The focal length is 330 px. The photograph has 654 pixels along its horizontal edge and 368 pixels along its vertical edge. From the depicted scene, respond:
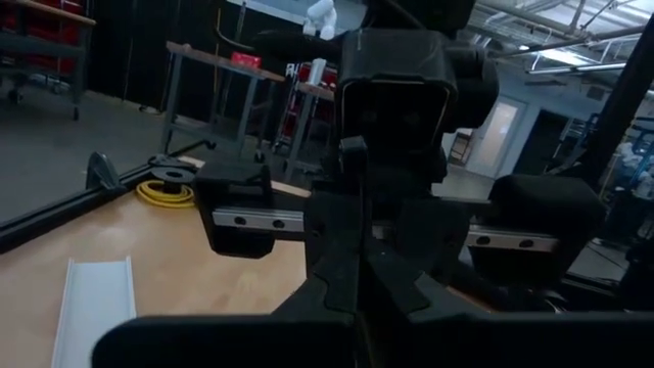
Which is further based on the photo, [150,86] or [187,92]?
[150,86]

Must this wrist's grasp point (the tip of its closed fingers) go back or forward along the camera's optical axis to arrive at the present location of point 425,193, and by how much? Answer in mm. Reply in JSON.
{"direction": "forward", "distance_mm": 72}

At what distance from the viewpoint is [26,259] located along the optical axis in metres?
0.307

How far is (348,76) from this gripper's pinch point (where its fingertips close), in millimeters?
71

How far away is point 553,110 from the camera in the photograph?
14.251ft

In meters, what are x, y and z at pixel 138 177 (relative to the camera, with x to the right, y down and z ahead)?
(-0.299, -0.015, 0.515)

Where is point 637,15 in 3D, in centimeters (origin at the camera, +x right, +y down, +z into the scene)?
(332.9, -184.9, 355.7)

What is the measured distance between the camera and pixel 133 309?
28.7 centimetres

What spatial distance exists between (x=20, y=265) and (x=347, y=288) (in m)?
0.370

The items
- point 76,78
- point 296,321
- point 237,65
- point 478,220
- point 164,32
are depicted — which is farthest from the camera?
point 164,32

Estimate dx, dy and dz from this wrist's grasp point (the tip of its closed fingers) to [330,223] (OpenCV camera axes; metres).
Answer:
(-0.009, -0.001, 0.059)

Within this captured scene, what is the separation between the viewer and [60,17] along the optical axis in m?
2.957

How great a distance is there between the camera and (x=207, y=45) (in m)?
3.754

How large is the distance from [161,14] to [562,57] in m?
4.915

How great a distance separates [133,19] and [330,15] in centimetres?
265.0

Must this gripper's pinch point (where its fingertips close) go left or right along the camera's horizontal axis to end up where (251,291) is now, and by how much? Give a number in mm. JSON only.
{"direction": "left", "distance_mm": 94}

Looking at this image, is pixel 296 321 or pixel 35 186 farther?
pixel 35 186

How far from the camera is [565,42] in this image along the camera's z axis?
3999 mm

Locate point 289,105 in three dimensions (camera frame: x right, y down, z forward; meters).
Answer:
(-0.400, -0.825, 3.363)

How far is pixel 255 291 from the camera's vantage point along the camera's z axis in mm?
361

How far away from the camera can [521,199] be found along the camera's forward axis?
0.583ft

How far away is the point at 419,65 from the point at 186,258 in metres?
0.344

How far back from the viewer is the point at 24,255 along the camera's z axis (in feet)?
1.023

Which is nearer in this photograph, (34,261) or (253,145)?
(34,261)

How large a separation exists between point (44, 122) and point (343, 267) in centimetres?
381.4

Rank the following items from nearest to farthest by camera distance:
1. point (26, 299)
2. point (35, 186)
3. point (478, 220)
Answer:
point (478, 220), point (26, 299), point (35, 186)

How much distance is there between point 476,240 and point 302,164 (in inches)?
100.60
